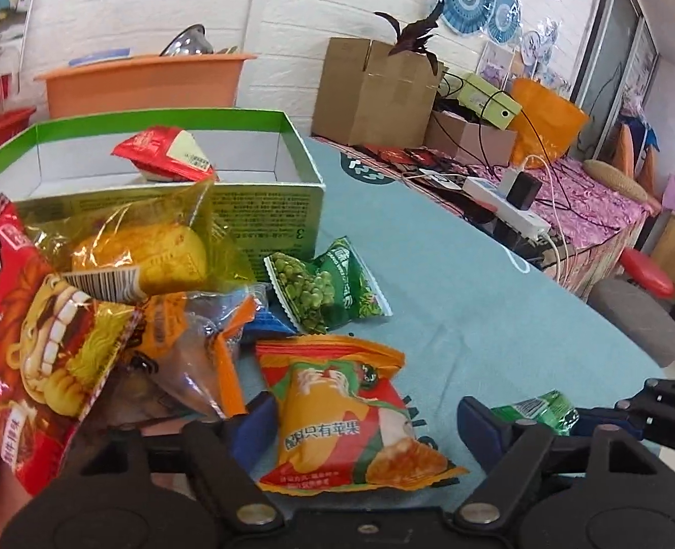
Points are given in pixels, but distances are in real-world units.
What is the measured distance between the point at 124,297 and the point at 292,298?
83 mm

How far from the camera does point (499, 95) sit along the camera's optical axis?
0.81m

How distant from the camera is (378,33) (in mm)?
807

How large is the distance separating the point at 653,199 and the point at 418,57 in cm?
213.8

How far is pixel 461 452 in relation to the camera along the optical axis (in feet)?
0.49

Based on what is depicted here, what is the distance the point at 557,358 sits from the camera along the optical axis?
21.1 centimetres

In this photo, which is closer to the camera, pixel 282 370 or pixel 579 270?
pixel 282 370

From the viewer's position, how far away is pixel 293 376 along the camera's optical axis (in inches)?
5.48

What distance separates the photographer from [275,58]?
2.329 feet

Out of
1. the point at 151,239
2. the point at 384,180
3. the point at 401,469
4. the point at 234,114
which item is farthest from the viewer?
the point at 384,180

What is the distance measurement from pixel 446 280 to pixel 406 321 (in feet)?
0.21

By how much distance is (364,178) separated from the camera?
1.337ft

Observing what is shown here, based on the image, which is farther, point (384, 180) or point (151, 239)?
point (384, 180)

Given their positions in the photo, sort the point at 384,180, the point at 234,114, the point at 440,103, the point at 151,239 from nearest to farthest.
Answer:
the point at 151,239, the point at 234,114, the point at 384,180, the point at 440,103

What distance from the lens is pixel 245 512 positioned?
5.7 centimetres

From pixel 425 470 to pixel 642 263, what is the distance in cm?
160.3

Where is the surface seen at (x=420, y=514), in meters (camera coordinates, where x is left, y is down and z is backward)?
(-0.014, 0.042, -0.056)

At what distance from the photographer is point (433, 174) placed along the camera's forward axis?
0.74m

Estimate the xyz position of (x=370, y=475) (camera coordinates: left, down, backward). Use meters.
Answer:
(-0.010, 0.066, -0.112)

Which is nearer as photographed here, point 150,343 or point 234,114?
point 150,343

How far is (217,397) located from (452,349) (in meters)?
0.14

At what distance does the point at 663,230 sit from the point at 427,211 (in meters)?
2.35

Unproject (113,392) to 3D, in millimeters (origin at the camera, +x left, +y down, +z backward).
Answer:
(83, 40, -116)
